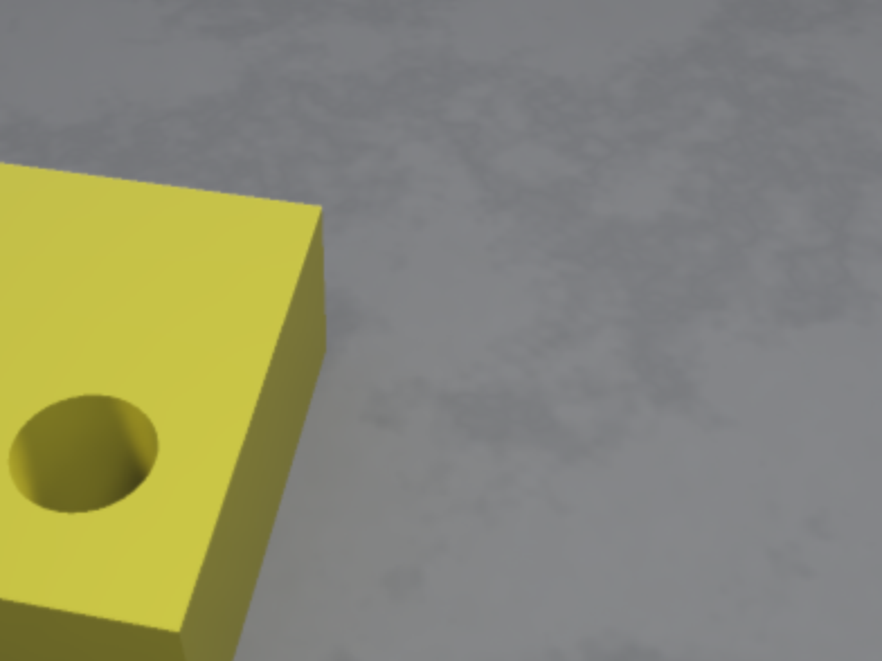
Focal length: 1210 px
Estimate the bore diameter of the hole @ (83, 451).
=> 3.4 centimeters
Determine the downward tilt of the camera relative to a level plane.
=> 47°
